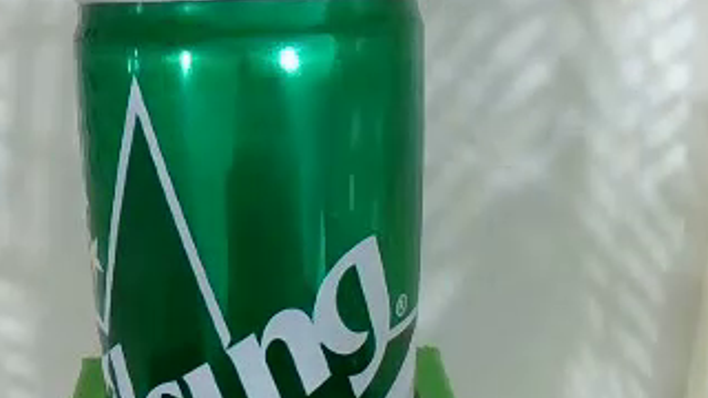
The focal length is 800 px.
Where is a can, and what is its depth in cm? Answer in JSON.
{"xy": [251, 105], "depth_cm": 9.8}
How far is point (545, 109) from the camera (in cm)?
19.9
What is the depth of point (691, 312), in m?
0.210
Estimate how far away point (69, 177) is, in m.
0.208
